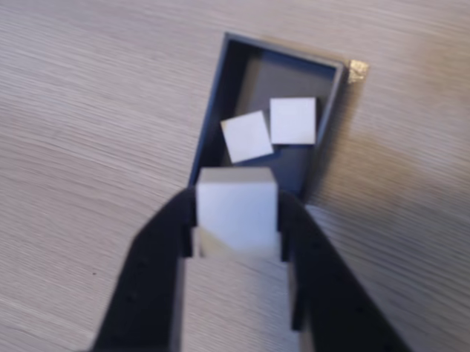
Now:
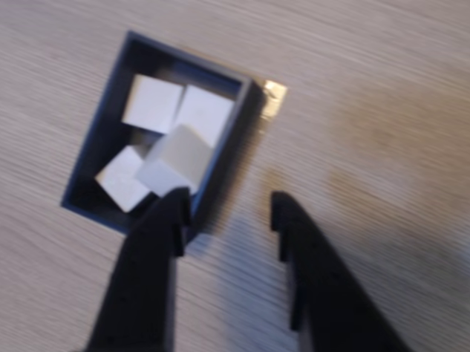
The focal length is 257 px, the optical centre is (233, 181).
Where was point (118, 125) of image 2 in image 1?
moved
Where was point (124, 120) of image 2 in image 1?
moved
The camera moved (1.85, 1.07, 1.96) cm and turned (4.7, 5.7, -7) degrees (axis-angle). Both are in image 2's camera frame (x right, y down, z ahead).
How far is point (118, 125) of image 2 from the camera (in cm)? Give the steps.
Match in image 1: it moved, so can't triangulate
Depth: about 17.3 cm
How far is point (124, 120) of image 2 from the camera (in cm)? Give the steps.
Match in image 1: it moved, so can't triangulate
Depth: about 17.3 cm
